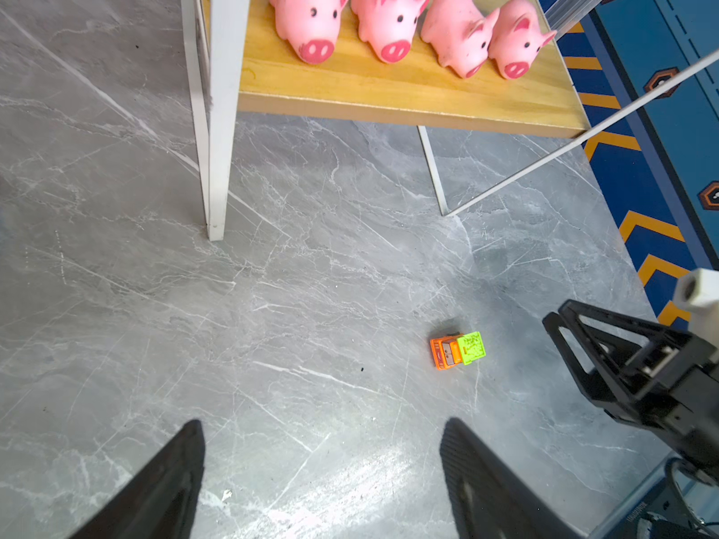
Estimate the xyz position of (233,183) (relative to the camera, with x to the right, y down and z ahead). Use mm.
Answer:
(-123, -79, 281)

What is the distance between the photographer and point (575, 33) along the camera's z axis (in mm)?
656

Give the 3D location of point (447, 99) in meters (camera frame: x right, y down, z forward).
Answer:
(0.053, -0.098, 0.191)

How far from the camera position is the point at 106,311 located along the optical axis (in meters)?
0.210

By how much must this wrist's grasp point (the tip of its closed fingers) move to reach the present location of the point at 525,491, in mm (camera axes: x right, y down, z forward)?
(47, -4, -23)

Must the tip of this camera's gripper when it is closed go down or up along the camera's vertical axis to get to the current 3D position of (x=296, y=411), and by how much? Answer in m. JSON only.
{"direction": "down", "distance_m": 0.066}

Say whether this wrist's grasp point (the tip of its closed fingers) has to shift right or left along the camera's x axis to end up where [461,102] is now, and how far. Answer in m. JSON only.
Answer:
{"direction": "right", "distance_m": 0.075}

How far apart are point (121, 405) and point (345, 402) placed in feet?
0.588

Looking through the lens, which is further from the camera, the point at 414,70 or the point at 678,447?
the point at 678,447

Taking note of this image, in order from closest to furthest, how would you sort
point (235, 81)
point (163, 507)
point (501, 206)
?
point (163, 507) → point (235, 81) → point (501, 206)

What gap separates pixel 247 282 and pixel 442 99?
201 millimetres

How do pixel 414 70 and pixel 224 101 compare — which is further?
pixel 414 70

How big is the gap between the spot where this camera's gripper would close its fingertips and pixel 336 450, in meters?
0.201

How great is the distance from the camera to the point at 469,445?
0.275 ft

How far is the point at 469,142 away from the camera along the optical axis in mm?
466

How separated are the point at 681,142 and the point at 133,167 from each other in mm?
811

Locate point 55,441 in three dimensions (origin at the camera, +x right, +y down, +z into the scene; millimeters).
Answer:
(-203, 108, 181)

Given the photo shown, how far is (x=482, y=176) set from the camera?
45.8 cm

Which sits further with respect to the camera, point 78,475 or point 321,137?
point 321,137

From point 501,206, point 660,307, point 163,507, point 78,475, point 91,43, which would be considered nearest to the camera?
point 163,507

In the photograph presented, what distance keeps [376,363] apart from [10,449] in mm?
276

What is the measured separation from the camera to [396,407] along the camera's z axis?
1.003ft

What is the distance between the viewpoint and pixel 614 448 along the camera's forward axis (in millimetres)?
441

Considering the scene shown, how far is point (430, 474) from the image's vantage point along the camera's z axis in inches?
12.06

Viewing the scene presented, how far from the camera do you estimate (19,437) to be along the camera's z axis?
173mm

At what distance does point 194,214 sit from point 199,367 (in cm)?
12.5

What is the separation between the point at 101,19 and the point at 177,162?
0.497 ft
